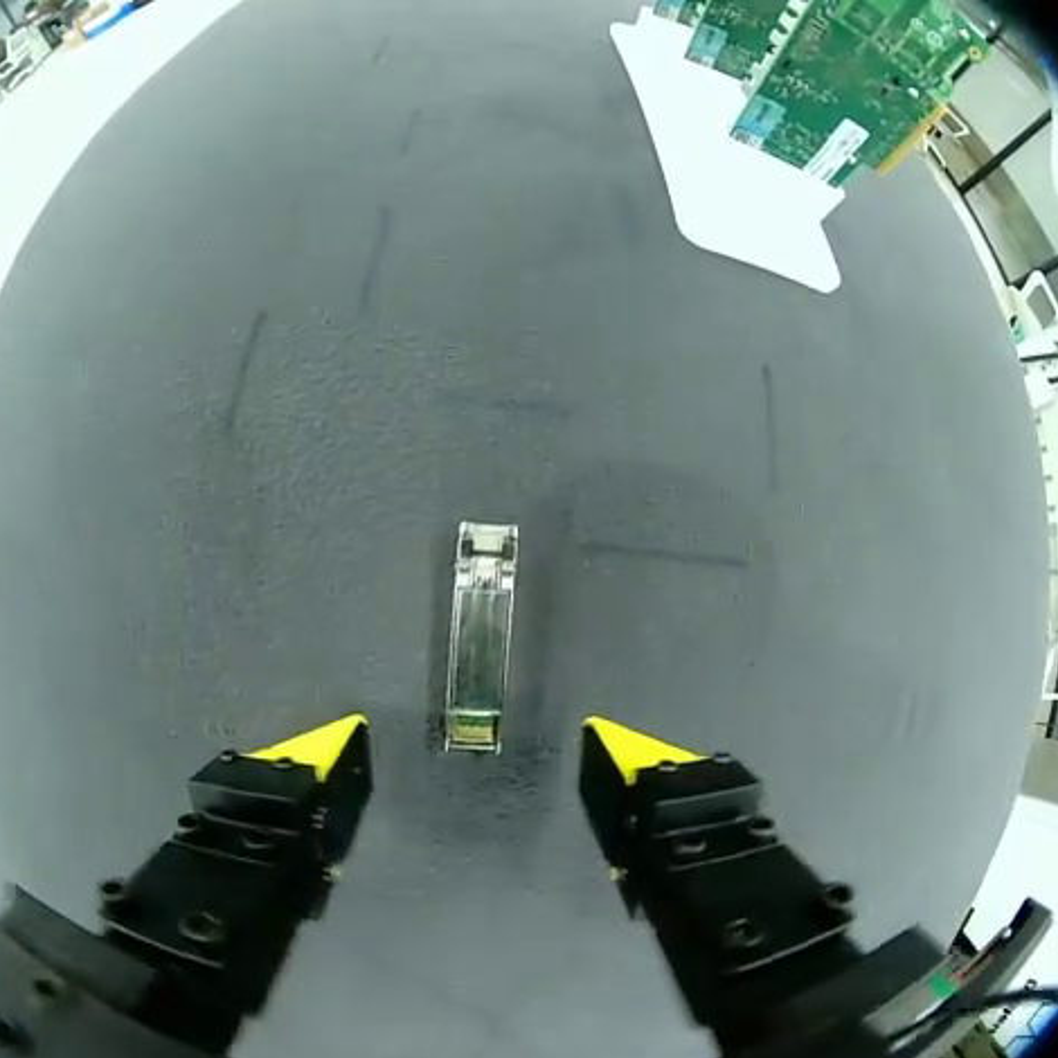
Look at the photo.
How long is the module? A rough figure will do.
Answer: Best guess, 6 centimetres.
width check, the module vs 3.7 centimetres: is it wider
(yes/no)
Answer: No
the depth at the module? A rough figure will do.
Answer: It's roughly 12 centimetres from the lens.
